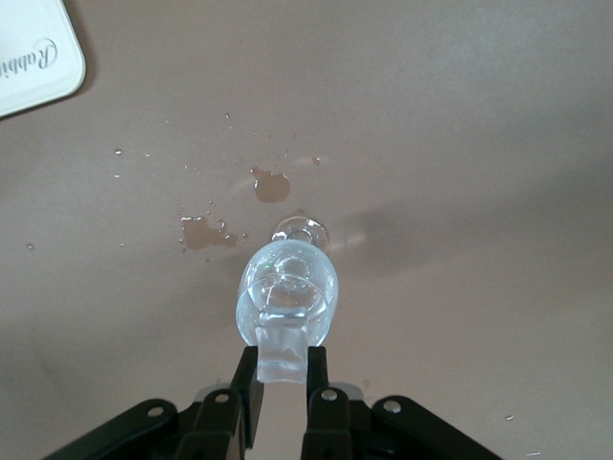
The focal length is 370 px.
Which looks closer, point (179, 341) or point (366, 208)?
point (366, 208)

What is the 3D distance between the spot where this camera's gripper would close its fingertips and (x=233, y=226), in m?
0.294

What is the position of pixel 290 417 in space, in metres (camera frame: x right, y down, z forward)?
(-0.024, 0.249, 0.494)

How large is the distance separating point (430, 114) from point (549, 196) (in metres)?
0.165

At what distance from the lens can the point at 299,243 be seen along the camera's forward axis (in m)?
0.186

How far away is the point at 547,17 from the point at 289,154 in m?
0.300

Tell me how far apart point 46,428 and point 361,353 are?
45.5cm

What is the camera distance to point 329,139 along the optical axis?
1.354 feet

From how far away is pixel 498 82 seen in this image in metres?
0.392

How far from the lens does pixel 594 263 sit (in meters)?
0.428

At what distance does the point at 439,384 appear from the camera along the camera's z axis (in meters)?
0.472

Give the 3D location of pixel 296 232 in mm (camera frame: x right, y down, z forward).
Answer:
(-14, 1, 435)

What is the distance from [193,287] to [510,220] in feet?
1.263

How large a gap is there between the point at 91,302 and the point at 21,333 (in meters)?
0.113

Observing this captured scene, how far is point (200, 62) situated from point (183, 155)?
10.3 cm

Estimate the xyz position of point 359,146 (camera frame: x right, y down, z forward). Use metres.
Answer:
(0.057, -0.095, 0.413)

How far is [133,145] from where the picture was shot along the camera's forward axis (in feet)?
1.394

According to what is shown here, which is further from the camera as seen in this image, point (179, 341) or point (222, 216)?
point (179, 341)

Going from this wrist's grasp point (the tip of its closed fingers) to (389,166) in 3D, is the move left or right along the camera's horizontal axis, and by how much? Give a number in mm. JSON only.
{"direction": "right", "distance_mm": 101}

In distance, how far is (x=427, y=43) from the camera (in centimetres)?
38.7

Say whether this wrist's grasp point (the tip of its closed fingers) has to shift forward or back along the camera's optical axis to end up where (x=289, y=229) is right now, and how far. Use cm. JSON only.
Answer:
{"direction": "forward", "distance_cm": 27.2}

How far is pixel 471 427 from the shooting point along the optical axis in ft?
1.588

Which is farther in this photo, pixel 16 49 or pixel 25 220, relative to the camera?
pixel 25 220

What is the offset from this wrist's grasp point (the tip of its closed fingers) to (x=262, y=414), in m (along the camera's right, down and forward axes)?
(-0.051, 0.186, 0.332)

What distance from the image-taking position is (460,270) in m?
0.438
